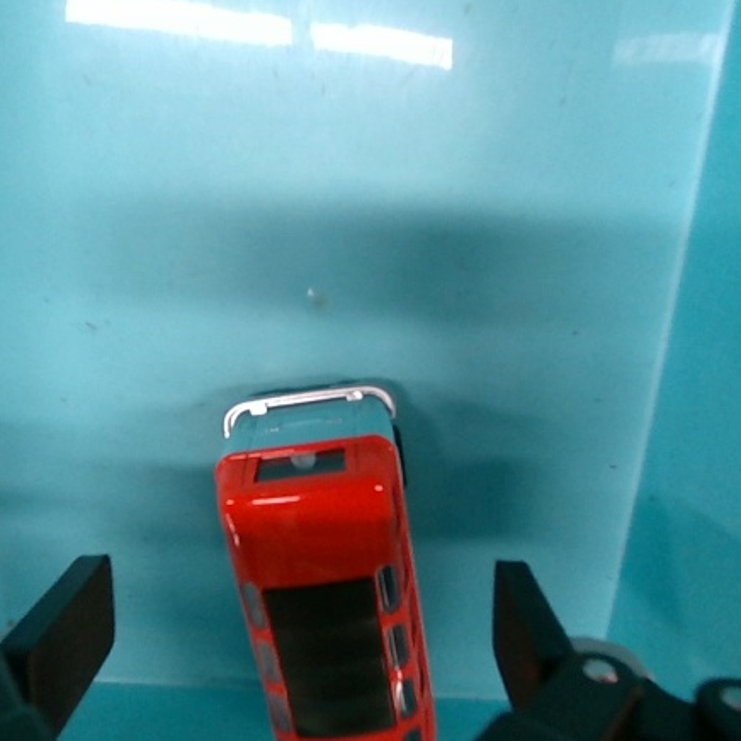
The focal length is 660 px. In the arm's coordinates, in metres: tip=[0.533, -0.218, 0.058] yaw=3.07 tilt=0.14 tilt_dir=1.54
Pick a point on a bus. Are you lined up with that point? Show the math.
Bus: at (323, 593)
Going straight down, the gripper lands at: (309, 578)
Gap right in the picture ≈ 0.003 m
Gap up in the picture ≈ -0.003 m
Picture right, in the arm's axes = (cos(yaw), sin(yaw)) = (cos(3.07), sin(3.07)) = (-0.997, 0.072)
Picture up, in the arm's axes = (-sin(yaw), cos(yaw)) = (-0.072, -0.997)
Move = gap right · picture right + gap up · picture up = 0.003 · (-0.997, 0.072) + (-0.003) · (-0.072, -0.997) = (-0.003, 0.003) m
Target = tip + move = (0.533, -0.218) + (-0.003, 0.003) = (0.530, -0.215) m
Length of the move = √((-0.003)² + 0.003²) = 0.004 m
Lined up (within 0.02 m)? 0.004 < 0.02, so yes
